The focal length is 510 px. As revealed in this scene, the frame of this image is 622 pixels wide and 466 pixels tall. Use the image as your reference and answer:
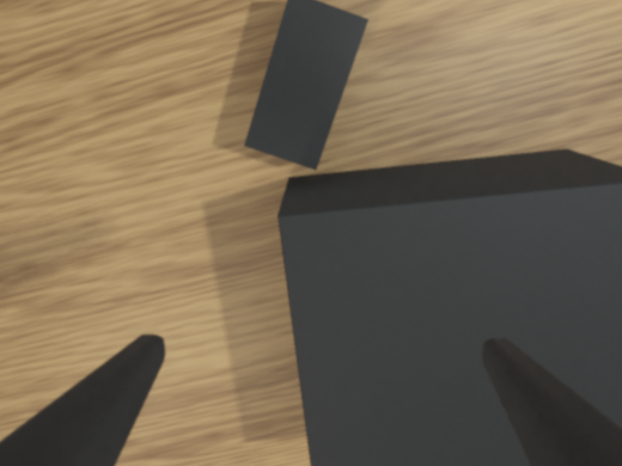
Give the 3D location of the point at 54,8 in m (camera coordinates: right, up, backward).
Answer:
(-0.161, 0.141, -0.323)

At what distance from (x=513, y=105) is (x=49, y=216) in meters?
0.328

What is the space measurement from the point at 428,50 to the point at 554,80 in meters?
0.084

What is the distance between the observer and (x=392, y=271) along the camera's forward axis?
0.874 feet

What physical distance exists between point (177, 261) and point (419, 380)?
19.0cm

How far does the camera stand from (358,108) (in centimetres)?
33.8

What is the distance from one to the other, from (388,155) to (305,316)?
13.3cm

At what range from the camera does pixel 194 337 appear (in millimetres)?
392

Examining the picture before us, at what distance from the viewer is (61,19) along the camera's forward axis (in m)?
0.324

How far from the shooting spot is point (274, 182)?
0.354 meters

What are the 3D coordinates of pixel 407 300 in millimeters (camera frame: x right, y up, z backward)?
(51, -36, -271)

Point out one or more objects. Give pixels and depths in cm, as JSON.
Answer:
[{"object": "box", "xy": [452, 286], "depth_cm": 26.8}, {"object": "block", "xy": [305, 80], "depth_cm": 28.8}]

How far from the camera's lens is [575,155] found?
0.318 meters

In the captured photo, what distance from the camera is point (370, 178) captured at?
31.9 centimetres

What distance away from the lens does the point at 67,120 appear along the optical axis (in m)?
0.343

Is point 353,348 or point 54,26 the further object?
point 54,26
